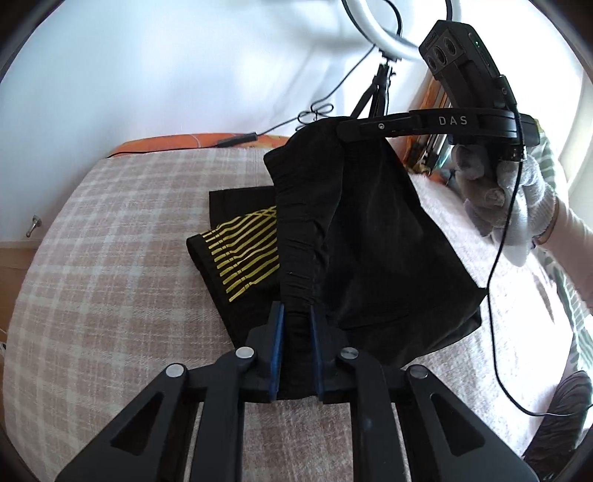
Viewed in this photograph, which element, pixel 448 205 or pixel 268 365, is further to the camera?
pixel 448 205

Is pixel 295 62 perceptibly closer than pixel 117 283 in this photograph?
No

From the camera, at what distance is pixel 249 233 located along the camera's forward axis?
191 mm

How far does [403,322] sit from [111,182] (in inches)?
15.84

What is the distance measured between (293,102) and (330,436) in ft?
1.623

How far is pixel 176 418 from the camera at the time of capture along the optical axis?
0.046 m

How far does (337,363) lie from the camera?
75mm

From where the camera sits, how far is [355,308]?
0.536 ft

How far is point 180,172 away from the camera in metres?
0.278

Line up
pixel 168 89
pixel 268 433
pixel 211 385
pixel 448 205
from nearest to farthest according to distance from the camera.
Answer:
pixel 211 385 < pixel 268 433 < pixel 168 89 < pixel 448 205

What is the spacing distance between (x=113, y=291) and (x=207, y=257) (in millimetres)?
98

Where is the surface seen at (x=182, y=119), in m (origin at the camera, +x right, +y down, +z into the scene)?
(-0.225, -0.258, 0.358)

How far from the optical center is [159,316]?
149mm

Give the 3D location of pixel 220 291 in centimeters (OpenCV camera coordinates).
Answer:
(-5.6, 3.1, 16.0)

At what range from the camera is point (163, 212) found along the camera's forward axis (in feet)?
0.729

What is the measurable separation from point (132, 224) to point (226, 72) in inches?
12.47

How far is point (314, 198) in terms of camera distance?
0.153 meters

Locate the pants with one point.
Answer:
(370, 237)

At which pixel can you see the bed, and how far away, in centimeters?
[111, 259], 16.9 centimeters
